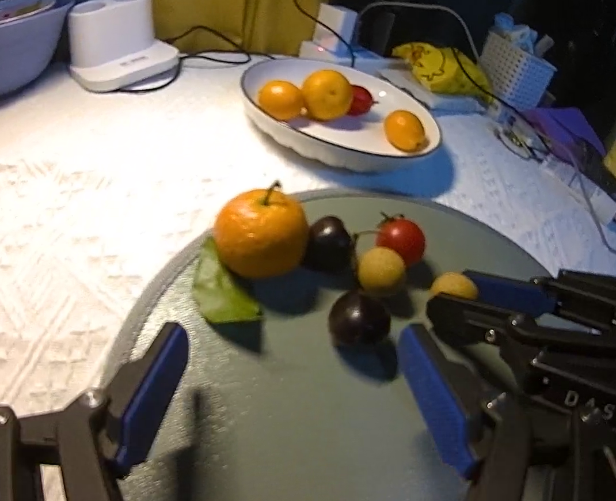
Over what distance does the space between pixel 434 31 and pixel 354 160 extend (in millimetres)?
359

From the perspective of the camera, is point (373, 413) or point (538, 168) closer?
point (373, 413)

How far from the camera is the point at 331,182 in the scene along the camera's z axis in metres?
0.244

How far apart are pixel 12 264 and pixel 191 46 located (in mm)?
338

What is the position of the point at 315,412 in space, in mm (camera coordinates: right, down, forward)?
(3, 66, 133)

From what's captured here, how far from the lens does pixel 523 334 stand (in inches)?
4.63

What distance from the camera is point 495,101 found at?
1.408 feet

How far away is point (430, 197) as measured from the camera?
26.2 centimetres

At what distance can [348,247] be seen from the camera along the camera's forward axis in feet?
0.572

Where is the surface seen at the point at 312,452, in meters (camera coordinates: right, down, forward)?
(0.002, 0.079, 0.122)

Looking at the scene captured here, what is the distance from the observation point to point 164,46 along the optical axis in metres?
0.303

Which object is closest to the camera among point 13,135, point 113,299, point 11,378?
point 11,378

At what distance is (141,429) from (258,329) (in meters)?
0.083

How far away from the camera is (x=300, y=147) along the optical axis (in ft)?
0.762

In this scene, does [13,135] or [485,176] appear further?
[485,176]

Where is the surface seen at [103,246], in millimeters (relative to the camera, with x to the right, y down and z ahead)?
(-104, -2, 159)

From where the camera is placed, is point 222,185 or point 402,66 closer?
point 222,185

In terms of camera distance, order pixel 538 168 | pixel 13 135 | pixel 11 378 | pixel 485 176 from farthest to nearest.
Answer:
pixel 538 168 → pixel 485 176 → pixel 13 135 → pixel 11 378

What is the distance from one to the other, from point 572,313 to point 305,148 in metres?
0.194

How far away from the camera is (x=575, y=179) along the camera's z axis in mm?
347

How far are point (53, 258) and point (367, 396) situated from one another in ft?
0.541

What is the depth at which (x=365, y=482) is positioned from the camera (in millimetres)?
117

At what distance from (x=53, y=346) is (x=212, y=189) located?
13.0cm
